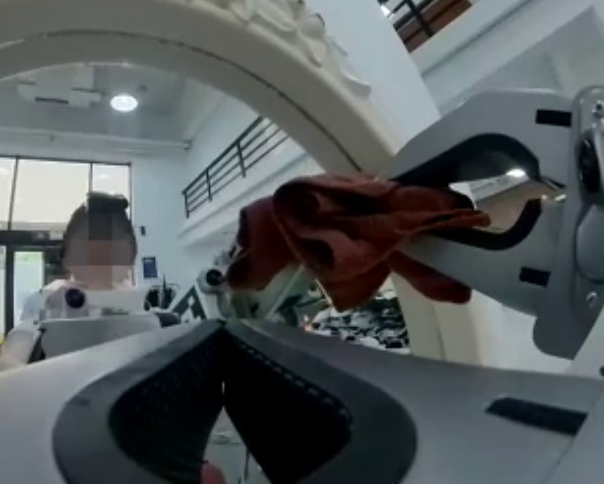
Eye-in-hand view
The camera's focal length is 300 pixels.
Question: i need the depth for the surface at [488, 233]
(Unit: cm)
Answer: 14.3 cm

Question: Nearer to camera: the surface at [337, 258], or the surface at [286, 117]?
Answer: the surface at [337, 258]

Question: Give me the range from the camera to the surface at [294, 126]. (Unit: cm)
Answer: 22.5 cm

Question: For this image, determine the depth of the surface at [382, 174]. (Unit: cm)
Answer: 17.3 cm

